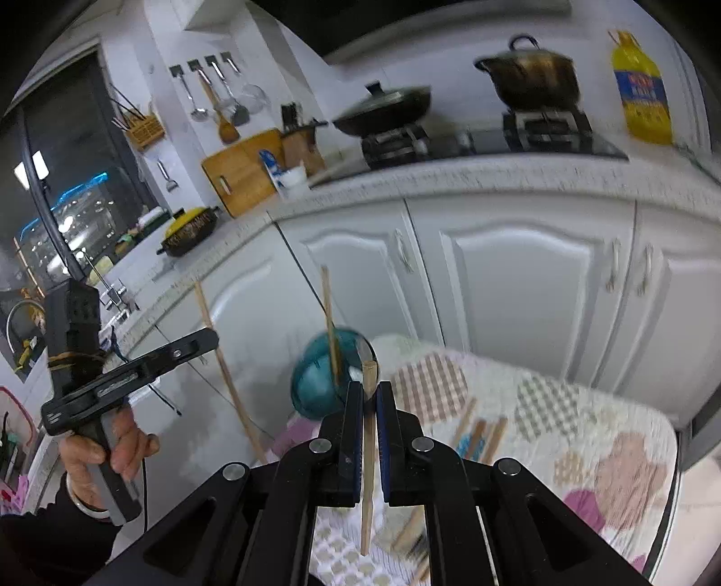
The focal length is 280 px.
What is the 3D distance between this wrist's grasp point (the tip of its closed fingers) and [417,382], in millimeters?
321

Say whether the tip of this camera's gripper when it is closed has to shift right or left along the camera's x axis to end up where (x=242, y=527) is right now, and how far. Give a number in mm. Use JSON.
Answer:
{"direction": "left", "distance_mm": 32}

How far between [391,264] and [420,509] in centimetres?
53.4

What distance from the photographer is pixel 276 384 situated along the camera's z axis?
0.893 meters

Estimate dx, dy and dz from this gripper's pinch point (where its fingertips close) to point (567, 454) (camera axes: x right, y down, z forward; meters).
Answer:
(0.255, 0.132, 0.119)

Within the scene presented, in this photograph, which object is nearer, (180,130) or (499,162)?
(499,162)

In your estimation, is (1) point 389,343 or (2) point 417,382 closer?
(2) point 417,382

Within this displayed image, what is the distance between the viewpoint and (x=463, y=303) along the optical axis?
0.625 metres

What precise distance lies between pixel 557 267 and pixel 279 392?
0.880m

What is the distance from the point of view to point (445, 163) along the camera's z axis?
0.430 m

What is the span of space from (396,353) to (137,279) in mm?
1097

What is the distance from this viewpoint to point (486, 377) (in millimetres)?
387

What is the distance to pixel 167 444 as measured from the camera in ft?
1.924

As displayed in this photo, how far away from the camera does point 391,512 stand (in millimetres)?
288

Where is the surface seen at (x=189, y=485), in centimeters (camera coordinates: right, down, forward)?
(-54.8, 52.0, 63.0)

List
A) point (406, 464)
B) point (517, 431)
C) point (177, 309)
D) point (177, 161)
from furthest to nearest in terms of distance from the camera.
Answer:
1. point (177, 161)
2. point (177, 309)
3. point (517, 431)
4. point (406, 464)

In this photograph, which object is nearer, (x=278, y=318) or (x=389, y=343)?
(x=389, y=343)

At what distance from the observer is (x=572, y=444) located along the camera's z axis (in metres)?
0.253

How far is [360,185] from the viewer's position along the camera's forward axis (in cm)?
51.4

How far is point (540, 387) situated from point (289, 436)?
410mm

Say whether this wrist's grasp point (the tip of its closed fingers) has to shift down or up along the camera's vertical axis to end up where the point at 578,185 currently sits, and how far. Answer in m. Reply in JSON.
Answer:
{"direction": "up", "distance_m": 0.234}

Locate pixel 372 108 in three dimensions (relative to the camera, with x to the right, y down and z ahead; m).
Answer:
(0.025, -0.543, 0.561)

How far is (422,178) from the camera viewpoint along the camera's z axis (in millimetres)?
433

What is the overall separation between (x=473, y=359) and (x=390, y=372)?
0.142m

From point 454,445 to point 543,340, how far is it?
387 mm

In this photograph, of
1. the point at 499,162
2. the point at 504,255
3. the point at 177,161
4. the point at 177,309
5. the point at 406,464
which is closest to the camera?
the point at 406,464

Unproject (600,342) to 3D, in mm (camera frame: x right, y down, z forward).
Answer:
(524, 50, 446)
